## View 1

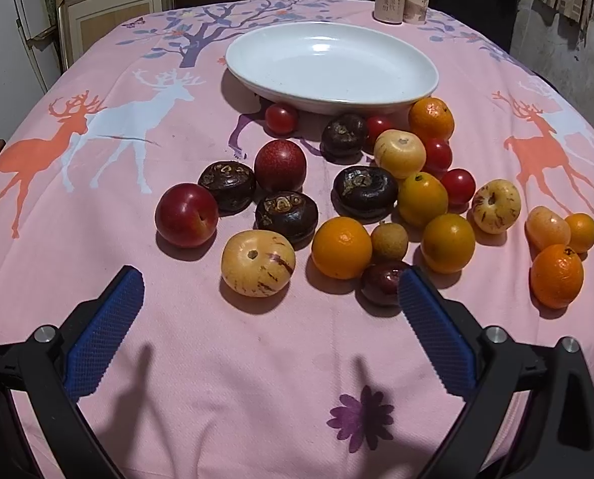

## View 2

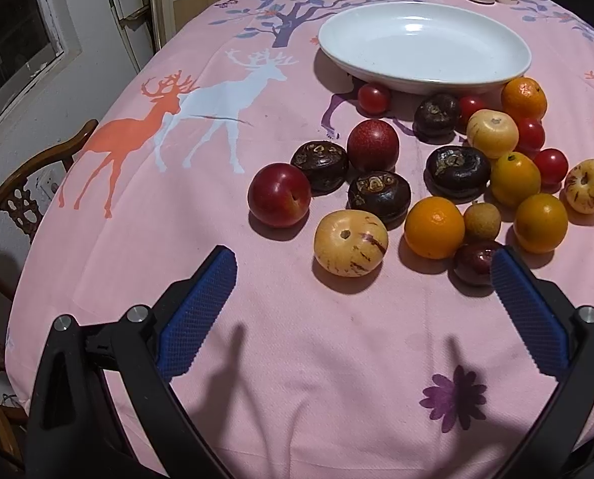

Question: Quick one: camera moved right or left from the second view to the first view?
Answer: right

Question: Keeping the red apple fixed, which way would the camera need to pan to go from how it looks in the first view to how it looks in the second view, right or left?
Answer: left

